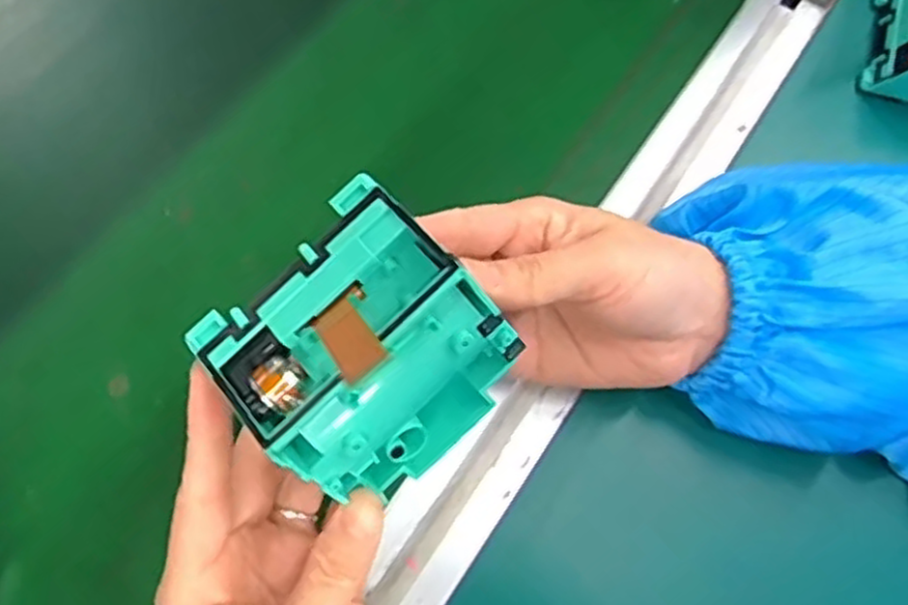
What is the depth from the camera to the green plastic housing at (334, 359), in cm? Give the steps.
Edge pixels: (258, 444), (457, 260)
Real size across the view ≈ 8.1 cm
Size in pixels = √((457 - 258)² + (444 - 260)²) = 271 px
Focal length ≈ 760 px
Depth = focal length · real size / size in pixels = 760 · 8.1 / 271 = 22.7 cm
